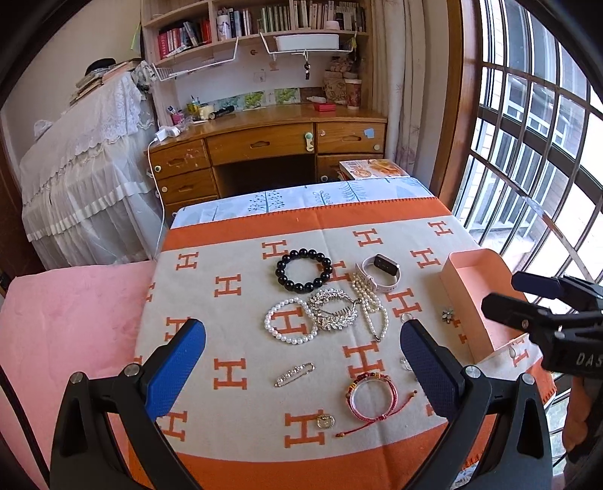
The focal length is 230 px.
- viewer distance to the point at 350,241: 16.5 inches
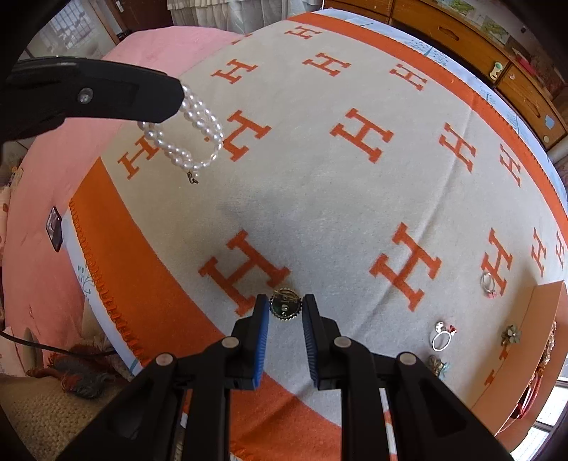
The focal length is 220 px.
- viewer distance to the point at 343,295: 5.1 inches
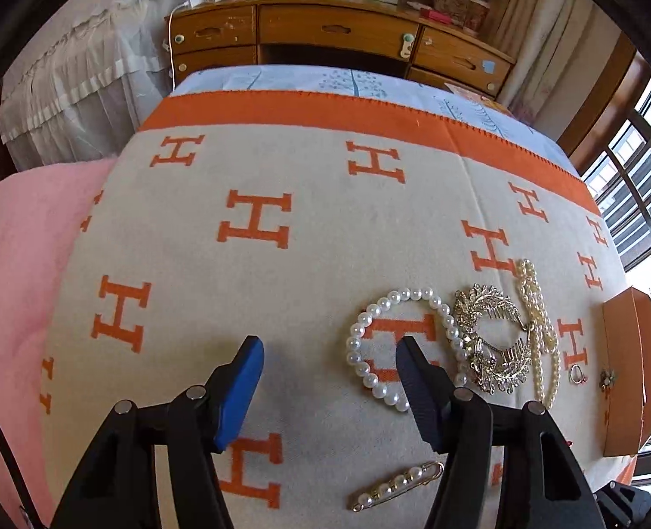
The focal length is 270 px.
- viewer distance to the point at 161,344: 4.9 inches
